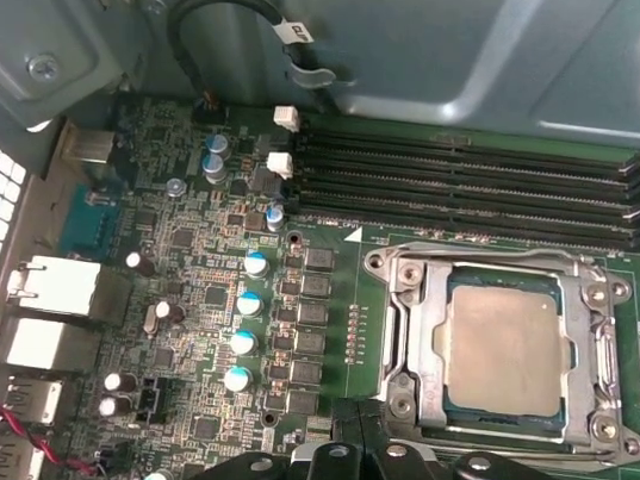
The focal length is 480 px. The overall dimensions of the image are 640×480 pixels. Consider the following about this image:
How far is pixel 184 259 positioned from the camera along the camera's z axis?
181 millimetres

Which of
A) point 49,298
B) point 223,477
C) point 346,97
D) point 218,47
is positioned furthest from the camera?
point 346,97

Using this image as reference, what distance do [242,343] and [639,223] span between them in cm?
15.7

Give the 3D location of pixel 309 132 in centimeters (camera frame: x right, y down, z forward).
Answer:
(-0.4, -4.4, 19.4)

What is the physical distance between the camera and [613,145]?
0.197m

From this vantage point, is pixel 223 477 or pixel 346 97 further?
pixel 346 97

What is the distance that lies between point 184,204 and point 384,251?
3.18 inches

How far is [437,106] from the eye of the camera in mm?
195

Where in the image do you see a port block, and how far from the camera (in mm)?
[56,287], 147 mm

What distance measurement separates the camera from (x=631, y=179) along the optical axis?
0.612 ft

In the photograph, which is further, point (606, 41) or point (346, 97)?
point (346, 97)

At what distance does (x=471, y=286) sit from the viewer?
0.562 feet

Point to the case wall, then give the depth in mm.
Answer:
[448, 31], 157 mm

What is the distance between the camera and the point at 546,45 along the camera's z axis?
0.499ft

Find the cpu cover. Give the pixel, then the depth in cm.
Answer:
(423, 347), 16.5 cm

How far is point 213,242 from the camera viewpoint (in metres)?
0.183

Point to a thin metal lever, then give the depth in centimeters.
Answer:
(546, 456), 15.9 centimeters

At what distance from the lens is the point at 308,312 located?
0.169 meters

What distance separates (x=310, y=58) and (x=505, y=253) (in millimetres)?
104

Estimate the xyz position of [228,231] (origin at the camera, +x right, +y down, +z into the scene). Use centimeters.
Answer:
(-3.6, -0.3, 18.4)

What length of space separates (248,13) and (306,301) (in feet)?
0.331
